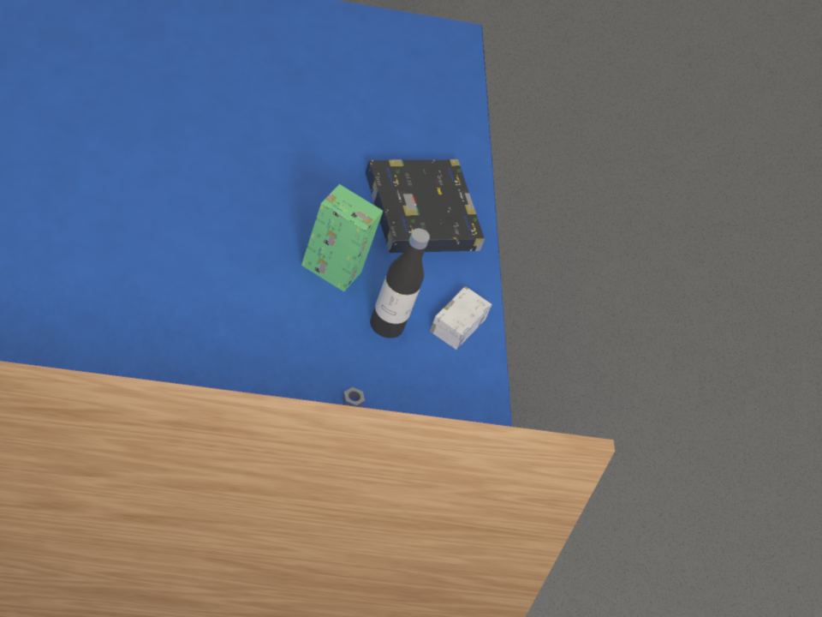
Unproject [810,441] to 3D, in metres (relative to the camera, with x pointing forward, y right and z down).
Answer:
(4.603, 0.861, 0.287)

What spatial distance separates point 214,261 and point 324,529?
0.651 metres

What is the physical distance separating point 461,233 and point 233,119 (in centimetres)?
46.8

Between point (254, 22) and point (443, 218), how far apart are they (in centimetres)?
57.8

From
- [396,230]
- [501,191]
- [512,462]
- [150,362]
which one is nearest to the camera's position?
[512,462]

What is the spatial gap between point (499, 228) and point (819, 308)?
0.759 m

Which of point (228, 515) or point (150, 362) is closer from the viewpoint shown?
point (228, 515)

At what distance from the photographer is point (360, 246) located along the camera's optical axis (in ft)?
11.702

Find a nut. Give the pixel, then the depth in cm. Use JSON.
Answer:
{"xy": [355, 395], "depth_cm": 350.6}

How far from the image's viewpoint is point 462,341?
11.936ft

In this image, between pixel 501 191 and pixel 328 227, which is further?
pixel 501 191

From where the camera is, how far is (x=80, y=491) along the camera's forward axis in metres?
3.068

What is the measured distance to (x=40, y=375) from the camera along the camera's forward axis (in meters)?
2.868

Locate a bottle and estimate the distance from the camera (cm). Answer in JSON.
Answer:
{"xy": [400, 288], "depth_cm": 351.6}

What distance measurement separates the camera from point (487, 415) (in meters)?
3.558

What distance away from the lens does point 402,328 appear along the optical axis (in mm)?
3610

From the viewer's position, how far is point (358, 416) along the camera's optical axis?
2.957m

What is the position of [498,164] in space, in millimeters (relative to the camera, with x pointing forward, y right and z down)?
(4913, 202, -332)

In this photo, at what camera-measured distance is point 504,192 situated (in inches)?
191.31
